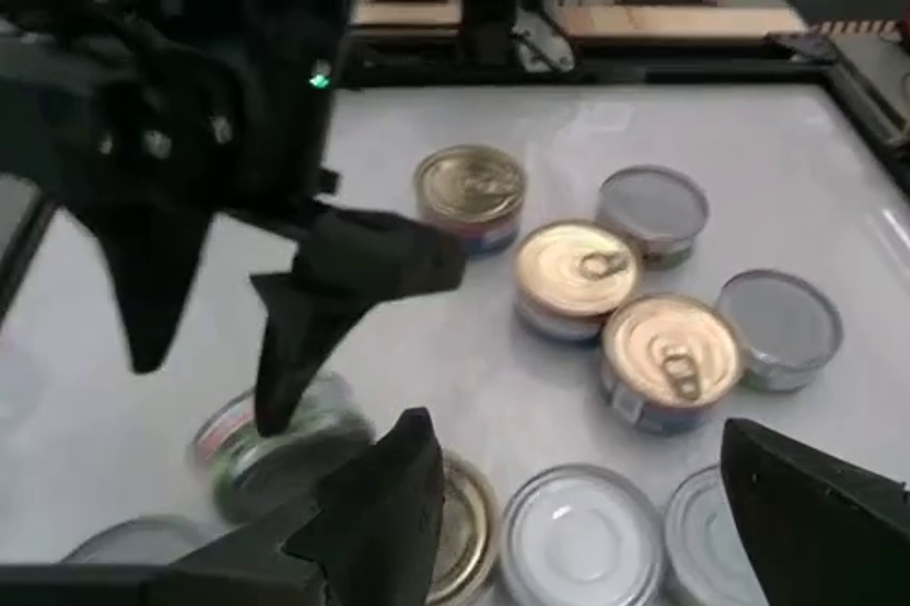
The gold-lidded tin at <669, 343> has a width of 0.08 meters.
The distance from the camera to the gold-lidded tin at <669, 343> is 0.37 meters.
